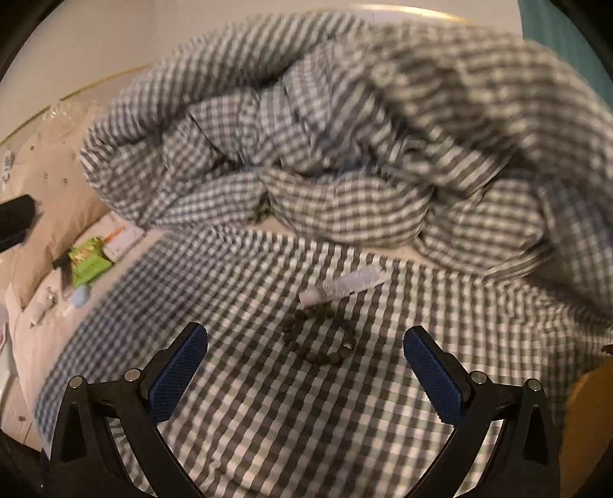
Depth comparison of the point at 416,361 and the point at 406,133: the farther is the point at 406,133.
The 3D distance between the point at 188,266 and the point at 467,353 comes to 40.9 cm.
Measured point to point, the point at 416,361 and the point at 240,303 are 23.8 cm apart.
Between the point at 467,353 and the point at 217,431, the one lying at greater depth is the point at 467,353.
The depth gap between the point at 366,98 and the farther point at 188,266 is 15.1 cm.
